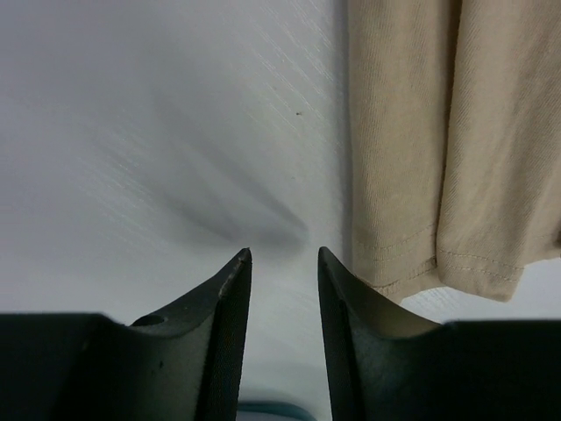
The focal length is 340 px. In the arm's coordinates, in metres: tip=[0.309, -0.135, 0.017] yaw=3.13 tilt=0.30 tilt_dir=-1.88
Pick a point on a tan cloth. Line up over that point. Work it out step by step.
Tan cloth: pixel (457, 79)
Where the gripper would land: (279, 238)
Offset right in the picture ≈ 0.063 m
Offset up in the picture ≈ 0.071 m
Picture right, in the arm's axes = (cos(yaw), sin(yaw)) = (cos(3.13), sin(3.13)) = (-1.000, 0.012)
Picture up, in the arm's axes = (-sin(yaw), cos(yaw)) = (-0.012, -1.000)
Move = offset right · picture right + offset up · picture up = 0.063 · (-1.000, 0.012) + 0.071 · (-0.012, -1.000) = (-0.064, -0.070) m
Goal = tip + move = (0.309, -0.135) + (-0.064, -0.070) = (0.245, -0.205) m
Length of the move = √((-0.064)² + (-0.070)²) = 0.095 m
Lined up already (within 0.02 m)? 0.095 ≥ 0.02, so no
